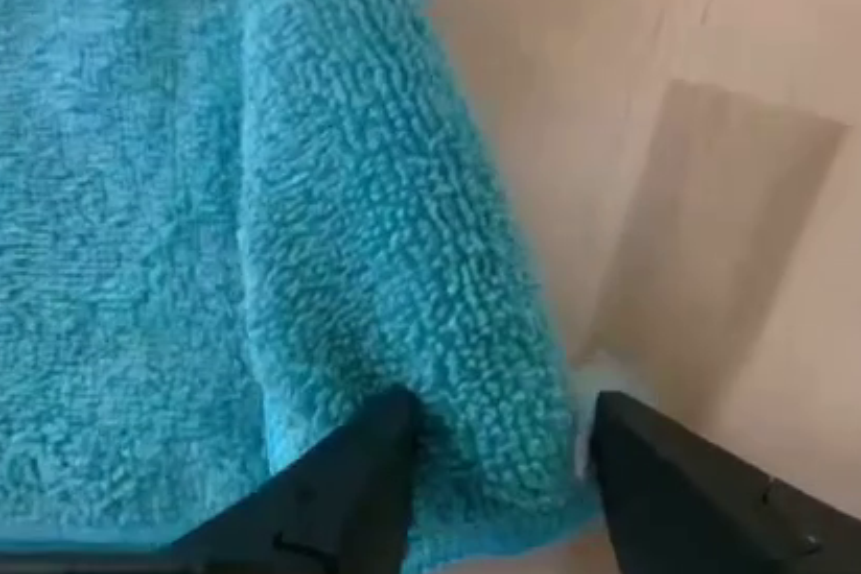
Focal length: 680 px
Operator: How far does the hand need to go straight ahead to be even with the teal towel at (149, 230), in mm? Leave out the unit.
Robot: 26
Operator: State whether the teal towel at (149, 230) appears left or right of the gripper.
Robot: left
